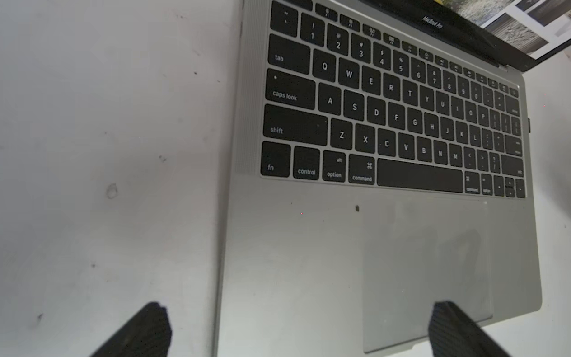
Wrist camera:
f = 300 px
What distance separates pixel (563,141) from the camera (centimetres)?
Looks like 35.3 centimetres.
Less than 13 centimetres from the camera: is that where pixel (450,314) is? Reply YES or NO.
YES
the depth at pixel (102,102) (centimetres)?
Pixel (102,102) sits about 13.2 centimetres away.
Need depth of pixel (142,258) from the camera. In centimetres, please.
I'd estimate 13.9 centimetres.
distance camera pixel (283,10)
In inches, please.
Its depth is about 6.6 inches.
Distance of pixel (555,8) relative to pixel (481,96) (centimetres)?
Roughly 7.9 centimetres.
